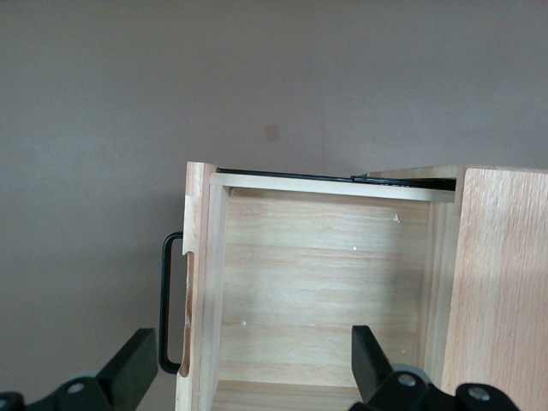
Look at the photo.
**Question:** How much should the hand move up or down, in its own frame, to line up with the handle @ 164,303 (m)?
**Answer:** down by 0.092 m

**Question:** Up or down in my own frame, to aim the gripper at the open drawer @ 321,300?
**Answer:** down

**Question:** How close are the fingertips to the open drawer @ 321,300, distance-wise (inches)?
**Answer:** 11.3 in

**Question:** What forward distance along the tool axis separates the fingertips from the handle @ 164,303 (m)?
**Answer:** 0.210 m

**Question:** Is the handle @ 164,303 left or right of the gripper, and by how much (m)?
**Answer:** left by 0.117 m

